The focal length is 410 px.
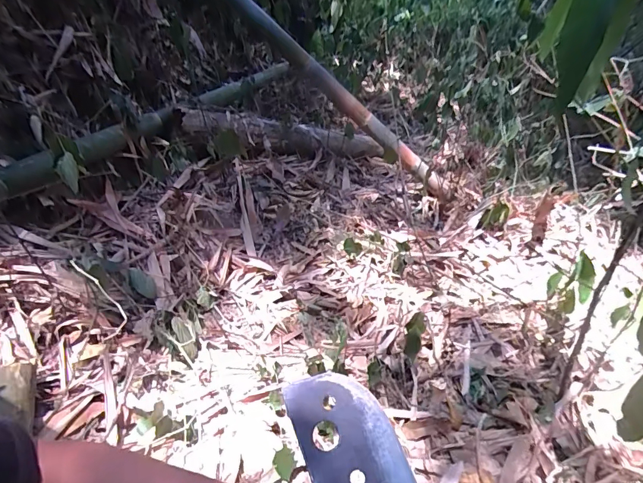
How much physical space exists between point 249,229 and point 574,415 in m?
0.980

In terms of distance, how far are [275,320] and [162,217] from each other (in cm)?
47.6

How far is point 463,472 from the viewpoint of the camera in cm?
79.4

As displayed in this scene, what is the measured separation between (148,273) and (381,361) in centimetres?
60.8

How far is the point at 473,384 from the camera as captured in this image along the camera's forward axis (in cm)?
94.5

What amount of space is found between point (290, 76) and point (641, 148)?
1.718m

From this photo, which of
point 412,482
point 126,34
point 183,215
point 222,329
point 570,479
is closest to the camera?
point 412,482

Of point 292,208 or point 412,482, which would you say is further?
point 292,208

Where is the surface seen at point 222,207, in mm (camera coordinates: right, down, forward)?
(-320, -109, 1323)

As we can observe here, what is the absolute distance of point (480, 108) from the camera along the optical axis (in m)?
2.152

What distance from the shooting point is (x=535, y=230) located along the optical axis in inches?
63.49

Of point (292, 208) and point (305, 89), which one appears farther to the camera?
point (305, 89)

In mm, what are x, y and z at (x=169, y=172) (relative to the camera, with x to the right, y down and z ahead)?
(-511, -232, 1371)

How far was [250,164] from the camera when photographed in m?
1.446

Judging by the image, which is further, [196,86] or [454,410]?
[196,86]

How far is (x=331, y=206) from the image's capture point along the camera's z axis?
1.479m

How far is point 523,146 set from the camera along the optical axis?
7.979 ft

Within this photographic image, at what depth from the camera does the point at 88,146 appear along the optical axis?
1.223 meters

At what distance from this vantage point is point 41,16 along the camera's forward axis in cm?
133.9

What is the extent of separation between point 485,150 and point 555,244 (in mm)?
753

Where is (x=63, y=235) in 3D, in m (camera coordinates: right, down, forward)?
(-0.659, -0.016, 1.044)

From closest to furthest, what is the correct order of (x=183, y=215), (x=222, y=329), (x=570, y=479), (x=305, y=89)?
(x=570, y=479), (x=222, y=329), (x=183, y=215), (x=305, y=89)

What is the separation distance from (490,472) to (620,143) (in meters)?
1.546
